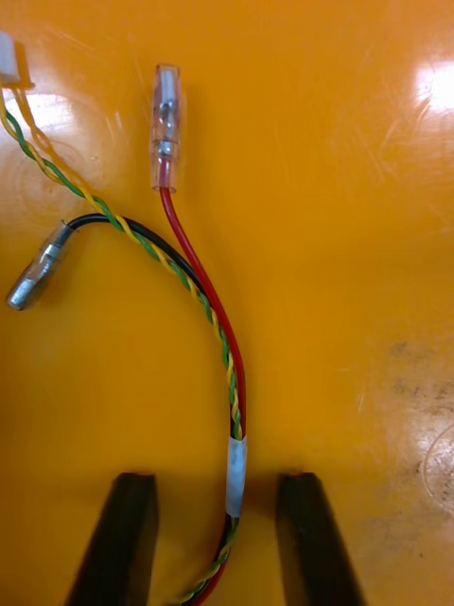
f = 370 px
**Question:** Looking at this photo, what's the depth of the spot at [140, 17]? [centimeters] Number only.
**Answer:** 7.4

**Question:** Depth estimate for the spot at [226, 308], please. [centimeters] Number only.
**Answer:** 8.9

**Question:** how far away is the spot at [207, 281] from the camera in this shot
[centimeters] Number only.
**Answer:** 8.3

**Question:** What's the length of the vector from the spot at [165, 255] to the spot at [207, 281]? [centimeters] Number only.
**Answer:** 1.1

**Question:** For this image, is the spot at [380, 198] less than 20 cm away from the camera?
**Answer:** yes

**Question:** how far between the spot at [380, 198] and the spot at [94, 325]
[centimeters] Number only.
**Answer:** 7.2

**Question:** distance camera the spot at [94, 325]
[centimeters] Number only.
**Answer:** 9.0

